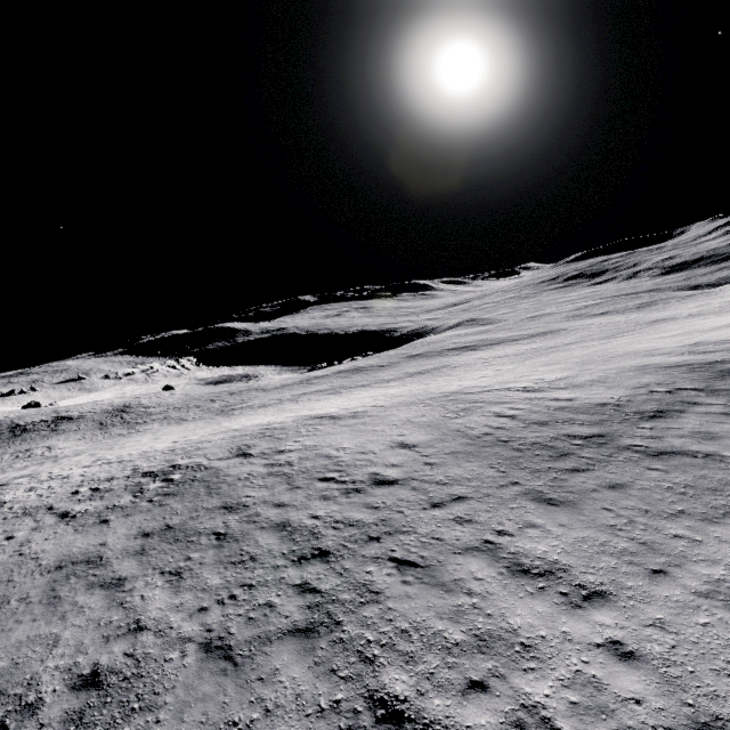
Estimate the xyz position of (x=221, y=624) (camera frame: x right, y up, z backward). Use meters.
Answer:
(-2.94, -5.34, -7.51)

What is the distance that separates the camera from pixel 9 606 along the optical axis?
363 inches

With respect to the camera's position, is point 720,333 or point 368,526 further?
point 720,333

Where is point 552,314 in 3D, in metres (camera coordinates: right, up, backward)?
(39.20, 10.60, -76.25)

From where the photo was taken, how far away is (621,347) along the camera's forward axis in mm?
27172

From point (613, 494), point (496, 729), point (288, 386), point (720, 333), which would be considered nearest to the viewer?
point (496, 729)

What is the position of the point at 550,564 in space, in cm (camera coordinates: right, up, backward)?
(380, -408, -748)

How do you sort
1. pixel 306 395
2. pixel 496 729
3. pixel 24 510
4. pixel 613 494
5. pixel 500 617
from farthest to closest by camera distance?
1. pixel 306 395
2. pixel 24 510
3. pixel 613 494
4. pixel 500 617
5. pixel 496 729

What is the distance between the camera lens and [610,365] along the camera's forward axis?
21594 mm

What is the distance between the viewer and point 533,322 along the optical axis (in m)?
70.4

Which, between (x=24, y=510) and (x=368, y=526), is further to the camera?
(x=24, y=510)

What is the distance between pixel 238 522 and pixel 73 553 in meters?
5.07

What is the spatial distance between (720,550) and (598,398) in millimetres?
9947

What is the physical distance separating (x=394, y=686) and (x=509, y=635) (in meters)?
2.07

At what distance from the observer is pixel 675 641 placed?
5.52 meters

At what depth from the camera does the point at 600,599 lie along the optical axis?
649 centimetres

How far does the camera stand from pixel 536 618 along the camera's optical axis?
6355 millimetres

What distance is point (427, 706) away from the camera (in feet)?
17.5

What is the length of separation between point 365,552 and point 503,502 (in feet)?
12.9

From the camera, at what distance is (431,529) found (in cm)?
927

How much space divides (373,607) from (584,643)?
143 inches

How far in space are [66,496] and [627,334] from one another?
4361 cm

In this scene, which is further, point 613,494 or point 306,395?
point 306,395
